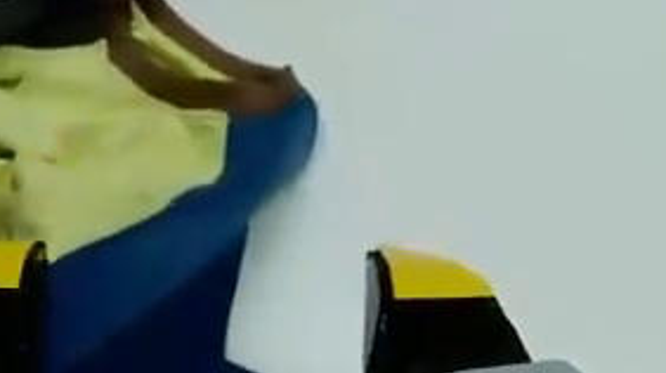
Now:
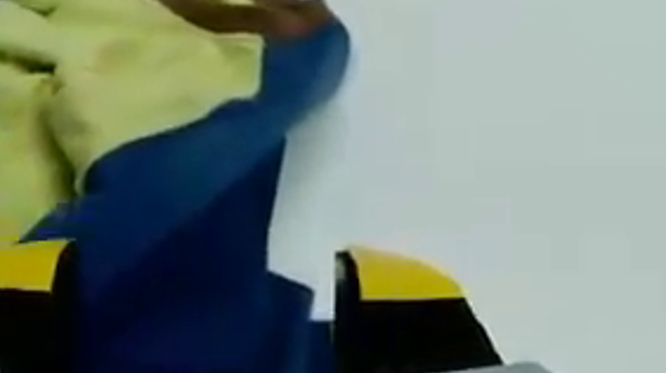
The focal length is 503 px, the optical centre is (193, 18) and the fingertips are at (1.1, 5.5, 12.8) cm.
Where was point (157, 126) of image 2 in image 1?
[113, 225]
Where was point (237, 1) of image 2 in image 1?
[204, 73]
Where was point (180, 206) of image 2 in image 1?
[141, 294]
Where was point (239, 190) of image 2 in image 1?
[200, 277]
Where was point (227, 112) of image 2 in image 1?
[188, 201]
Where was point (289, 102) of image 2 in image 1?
[253, 186]
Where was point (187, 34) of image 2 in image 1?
[152, 108]
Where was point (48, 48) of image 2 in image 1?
[9, 133]
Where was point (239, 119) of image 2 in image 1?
[201, 208]
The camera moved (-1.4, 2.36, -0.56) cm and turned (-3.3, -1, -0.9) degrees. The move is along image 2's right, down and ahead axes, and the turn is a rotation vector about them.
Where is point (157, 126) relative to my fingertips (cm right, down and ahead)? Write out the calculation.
Match in image 1: (113, 225)
Lens distortion: too large to triangulate
Depth ≈ 16.9 cm
Right of the camera = (x - centre x) * depth / focal length = (157 - 193) * 16.9 / 503 = -1.2 cm
Down from the camera = (y - centre y) * depth / focal length = (126 - 18) * 16.9 / 503 = 3.6 cm
From the fingertips = (right, down, depth) - fingertips = (-1.2, 3.6, 16.9) - (1.1, 5.5, 12.8) = (-2.3, -1.9, 4.1) cm
Is that point where the fingertips would close? no
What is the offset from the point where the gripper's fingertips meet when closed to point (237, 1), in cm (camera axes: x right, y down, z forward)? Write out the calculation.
Match in image 1: (204, 73)
Lens distortion: small
With the camera's turn undone = (204, 73) rotated by (3.3, 1, 0.9) degrees = (212, 44)
Parallax in y = 44 - 1 = 43 px
Pixels from centre = 44 - 18 = 26 px
Depth = (focal length * move down - pixels from centre * move ahead) / parallax = (503 * 2.36 - 26 * (-0.56)) / 43 = (1187.08 - (-14.56)) / 43 = 1201.64 / 43 = 27.9 cm
Right of the camera = (x - centre x) * depth / focal length = (237 - 193) * 27.9 / 503 = 2.4 cm
Down from the camera = (y - centre y) * depth / focal length = (1 - 18) * 27.9 / 503 = -0.9 cm
From the fingertips = (right, down, depth) - fingertips = (2.4, -0.9, 27.9) - (1.1, 5.5, 12.8) = (1.3, -6.4, 15.1) cm
Is that point where the fingertips would close? no
